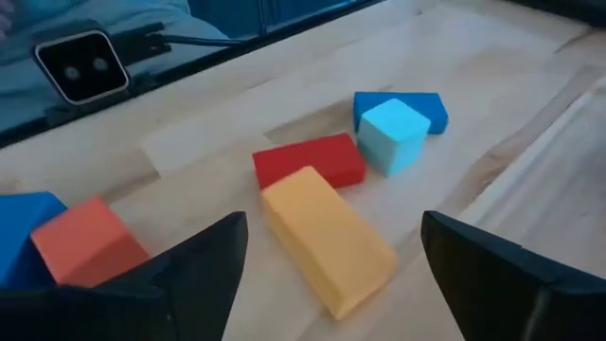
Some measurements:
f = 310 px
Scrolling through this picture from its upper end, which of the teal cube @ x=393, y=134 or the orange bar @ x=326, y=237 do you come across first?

the teal cube

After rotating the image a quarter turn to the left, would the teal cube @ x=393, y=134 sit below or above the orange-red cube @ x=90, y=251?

above

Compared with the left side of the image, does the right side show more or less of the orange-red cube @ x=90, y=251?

less

